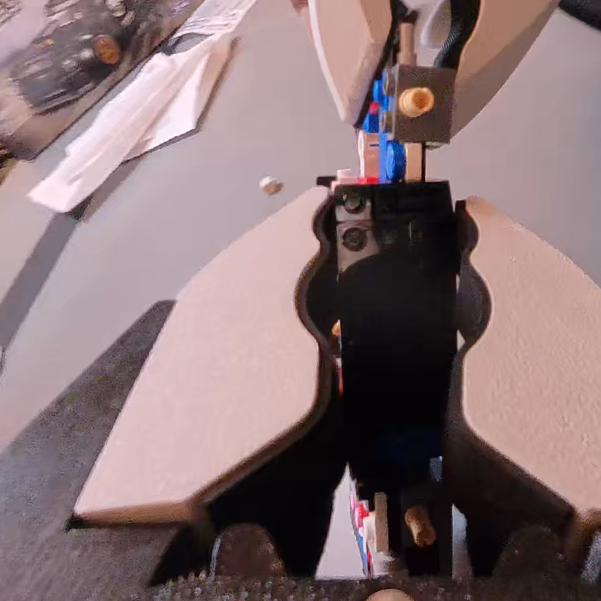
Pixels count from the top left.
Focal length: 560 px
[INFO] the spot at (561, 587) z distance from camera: 2 inches
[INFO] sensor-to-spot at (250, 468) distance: 3 inches
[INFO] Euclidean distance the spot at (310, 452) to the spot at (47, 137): 26 inches
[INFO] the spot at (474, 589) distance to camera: 2 inches
